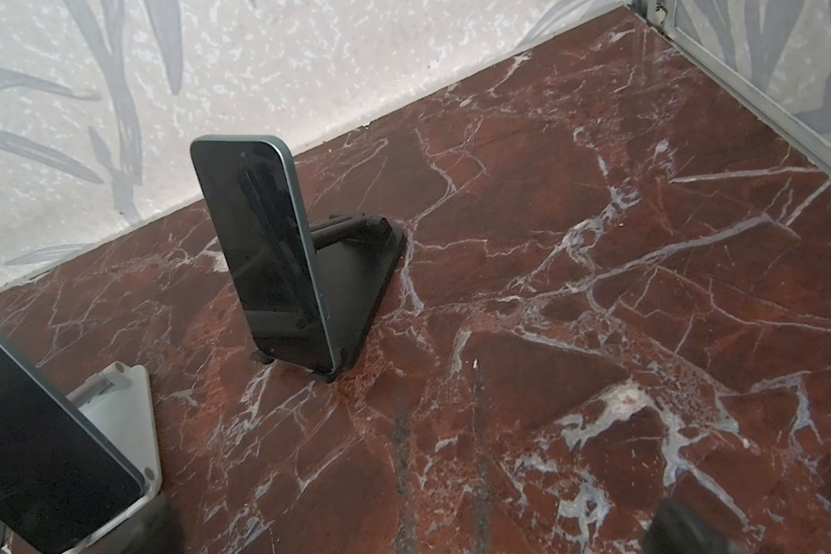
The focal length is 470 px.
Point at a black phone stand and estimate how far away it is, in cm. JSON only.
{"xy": [359, 243], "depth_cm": 38.0}
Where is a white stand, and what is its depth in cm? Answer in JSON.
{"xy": [113, 399], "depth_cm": 36.8}
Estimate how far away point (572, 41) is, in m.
0.449
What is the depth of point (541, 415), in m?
0.269
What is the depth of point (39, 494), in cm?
28.2
